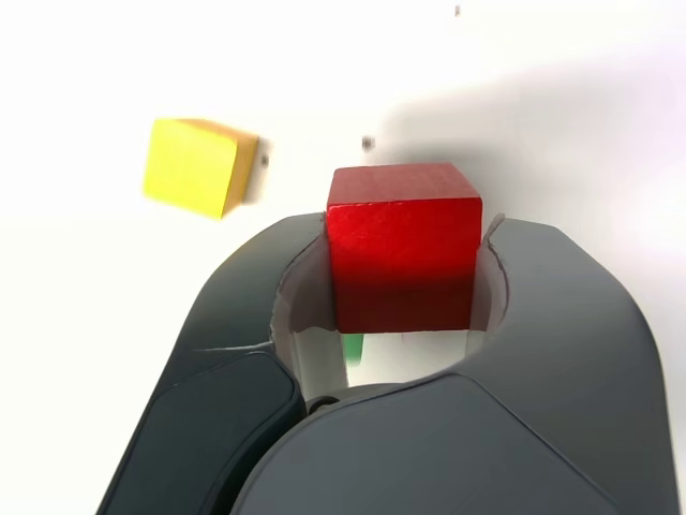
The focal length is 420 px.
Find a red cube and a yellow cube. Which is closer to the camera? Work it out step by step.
Red cube: at (403, 222), depth: about 10.4 cm
Yellow cube: at (198, 158), depth: about 19.3 cm
Compare the depths: 10.4 < 19.3
Closer: red cube
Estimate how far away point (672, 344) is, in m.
0.254
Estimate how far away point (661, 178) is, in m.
0.221
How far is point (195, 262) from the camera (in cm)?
25.4
